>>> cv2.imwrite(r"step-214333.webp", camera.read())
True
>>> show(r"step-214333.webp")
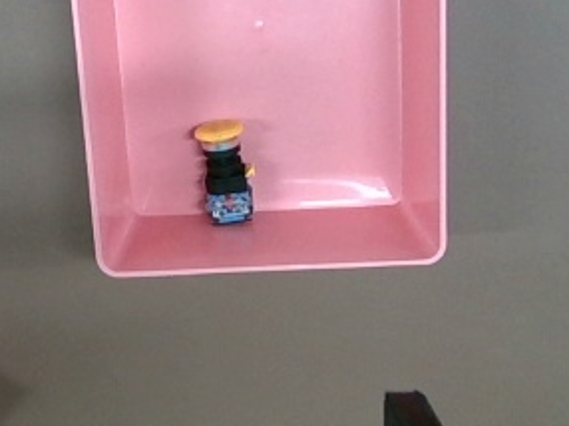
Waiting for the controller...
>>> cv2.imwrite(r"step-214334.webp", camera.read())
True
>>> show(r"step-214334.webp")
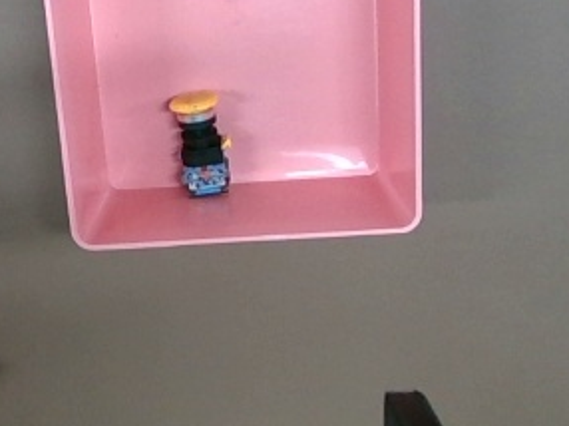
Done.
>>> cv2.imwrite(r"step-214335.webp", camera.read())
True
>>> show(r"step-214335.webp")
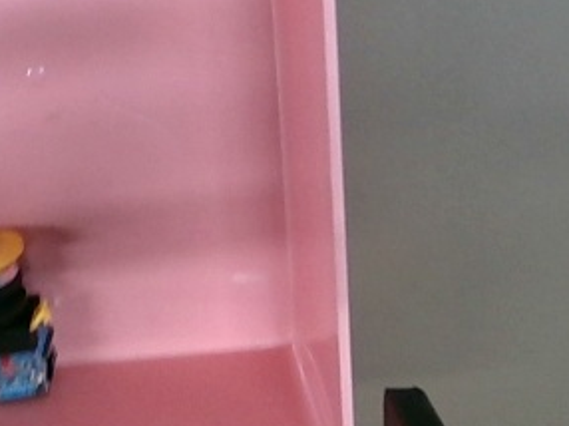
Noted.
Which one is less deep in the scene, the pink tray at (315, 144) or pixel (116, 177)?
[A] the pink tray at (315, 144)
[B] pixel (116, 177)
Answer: A
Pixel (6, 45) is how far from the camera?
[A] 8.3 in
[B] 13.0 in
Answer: B
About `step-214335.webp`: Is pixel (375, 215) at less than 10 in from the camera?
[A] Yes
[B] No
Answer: B
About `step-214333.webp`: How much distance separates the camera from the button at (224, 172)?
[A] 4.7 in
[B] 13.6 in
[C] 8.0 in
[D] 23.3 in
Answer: D
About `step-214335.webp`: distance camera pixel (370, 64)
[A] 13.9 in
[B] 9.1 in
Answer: A
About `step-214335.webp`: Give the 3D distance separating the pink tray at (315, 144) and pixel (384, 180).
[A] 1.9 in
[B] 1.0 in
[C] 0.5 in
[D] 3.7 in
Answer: D
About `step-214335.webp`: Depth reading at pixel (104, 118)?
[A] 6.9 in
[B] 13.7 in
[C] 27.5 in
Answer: B
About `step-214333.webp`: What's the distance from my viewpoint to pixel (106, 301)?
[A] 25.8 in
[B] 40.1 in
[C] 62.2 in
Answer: A
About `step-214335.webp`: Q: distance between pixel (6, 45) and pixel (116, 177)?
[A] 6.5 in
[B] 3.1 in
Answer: B
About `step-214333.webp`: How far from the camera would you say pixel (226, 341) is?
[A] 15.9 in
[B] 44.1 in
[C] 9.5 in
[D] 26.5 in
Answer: D
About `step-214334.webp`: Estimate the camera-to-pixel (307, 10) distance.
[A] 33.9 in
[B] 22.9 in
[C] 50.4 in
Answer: B
